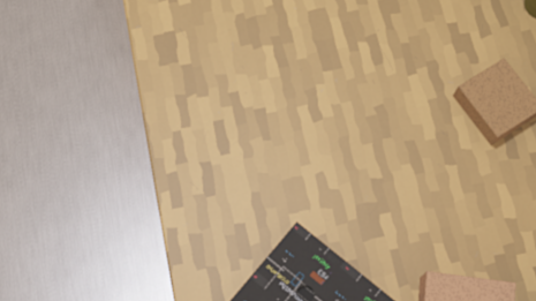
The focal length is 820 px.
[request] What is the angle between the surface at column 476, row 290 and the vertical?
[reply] 90 degrees
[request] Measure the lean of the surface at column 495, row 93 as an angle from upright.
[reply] 90 degrees
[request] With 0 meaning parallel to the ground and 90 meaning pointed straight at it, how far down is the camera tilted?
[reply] 71 degrees
